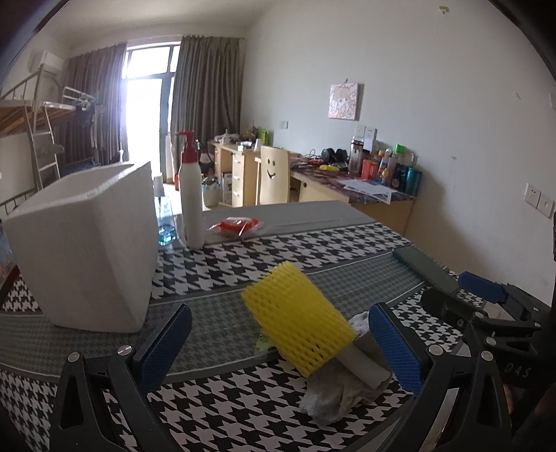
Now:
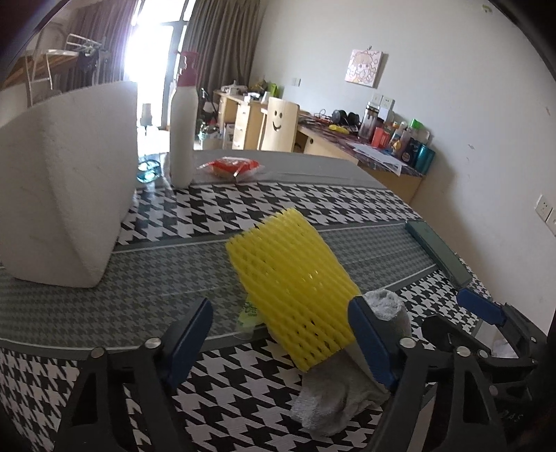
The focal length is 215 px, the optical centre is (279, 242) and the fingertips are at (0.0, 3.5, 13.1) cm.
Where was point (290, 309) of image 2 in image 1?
[291, 333]
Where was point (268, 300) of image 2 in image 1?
[275, 329]
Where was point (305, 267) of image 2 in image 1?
[299, 303]
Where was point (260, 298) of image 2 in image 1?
[270, 328]
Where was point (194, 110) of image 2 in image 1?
[198, 183]
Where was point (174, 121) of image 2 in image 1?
[183, 191]
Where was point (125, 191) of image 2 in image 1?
[152, 254]
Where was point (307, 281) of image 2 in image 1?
[301, 312]
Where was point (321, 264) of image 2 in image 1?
[311, 299]
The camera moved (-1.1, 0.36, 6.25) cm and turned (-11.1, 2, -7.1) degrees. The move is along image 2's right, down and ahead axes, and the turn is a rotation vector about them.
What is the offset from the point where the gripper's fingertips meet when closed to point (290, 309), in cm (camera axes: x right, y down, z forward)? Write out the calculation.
Match in image 1: (291, 333)
Lens distortion: too large to triangulate
Depth by eye ≈ 13.4 cm
Right of the camera = (x - centre x) × depth / focal length = (290 - 279) × 13.4 / 215 = 0.7 cm
Down from the camera = (y - centre y) × depth / focal length = (309 - 242) × 13.4 / 215 = 4.2 cm
From the fingertips = (right, down, depth) - fingertips = (0.7, 4.2, 13.4) - (0.0, 3.5, 13.1) = (0.7, 0.7, 0.3) cm
Between the fingers? yes
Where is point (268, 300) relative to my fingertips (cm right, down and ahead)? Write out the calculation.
Match in image 1: (275, 329)
Lens distortion: too large to triangulate
Depth by eye ≈ 13.7 cm
Right of the camera = (x - centre x) × depth / focal length = (268 - 279) × 13.7 / 215 = -0.7 cm
Down from the camera = (y - centre y) × depth / focal length = (300 - 242) × 13.7 / 215 = 3.7 cm
From the fingertips = (right, down, depth) - fingertips = (-0.7, 3.7, 13.7) - (0.0, 3.5, 13.1) = (-0.7, 0.2, 0.6) cm
Between the fingers? maybe
